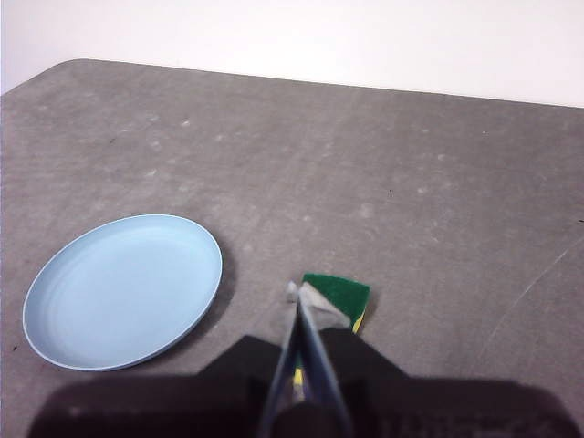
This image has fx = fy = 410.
For this image, determine the depth of the point at column 236, row 285.
a) 45 centimeters
b) 205 centimeters
c) 96 centimeters
d) 436 centimeters
a) 45 centimeters
For this image, determine the depth of the point at column 34, row 218.
a) 55 centimeters
b) 106 centimeters
a) 55 centimeters
For this image, determine the depth of the point at column 306, row 329.
a) 11 centimeters
b) 7 centimeters
a) 11 centimeters
